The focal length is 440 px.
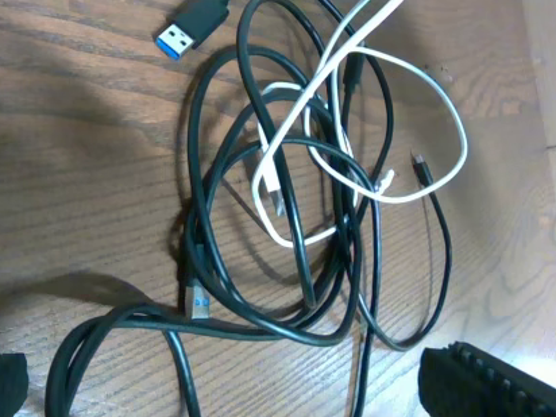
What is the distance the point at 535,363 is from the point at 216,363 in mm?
560

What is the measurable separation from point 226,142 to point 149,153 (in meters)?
0.04

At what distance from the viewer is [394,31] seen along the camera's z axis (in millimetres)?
379

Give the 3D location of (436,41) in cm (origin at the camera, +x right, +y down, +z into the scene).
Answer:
(15.5, -16.6, 45.6)

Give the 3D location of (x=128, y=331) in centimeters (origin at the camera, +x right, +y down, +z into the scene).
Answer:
(-5.5, 4.5, 15.5)

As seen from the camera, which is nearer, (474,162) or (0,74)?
(0,74)

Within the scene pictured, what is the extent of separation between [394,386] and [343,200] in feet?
0.46

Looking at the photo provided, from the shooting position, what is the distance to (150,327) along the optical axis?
0.506 ft

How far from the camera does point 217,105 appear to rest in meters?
0.21

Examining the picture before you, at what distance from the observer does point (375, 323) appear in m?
0.28

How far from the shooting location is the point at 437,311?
367 millimetres

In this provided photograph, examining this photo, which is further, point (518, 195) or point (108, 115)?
point (518, 195)

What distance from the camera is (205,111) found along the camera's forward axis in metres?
0.20

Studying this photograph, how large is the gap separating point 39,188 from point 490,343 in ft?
1.54

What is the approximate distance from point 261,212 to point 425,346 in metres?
0.21

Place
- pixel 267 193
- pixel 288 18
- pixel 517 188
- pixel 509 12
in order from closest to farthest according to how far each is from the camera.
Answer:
pixel 267 193
pixel 288 18
pixel 517 188
pixel 509 12

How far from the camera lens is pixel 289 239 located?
235 mm

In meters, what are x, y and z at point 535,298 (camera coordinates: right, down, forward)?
(0.348, 0.124, 0.642)

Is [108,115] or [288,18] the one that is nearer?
[108,115]

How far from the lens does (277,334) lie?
0.18 metres

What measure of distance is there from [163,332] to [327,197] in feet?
0.45

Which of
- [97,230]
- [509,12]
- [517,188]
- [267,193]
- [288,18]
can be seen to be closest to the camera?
[97,230]

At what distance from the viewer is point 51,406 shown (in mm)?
100
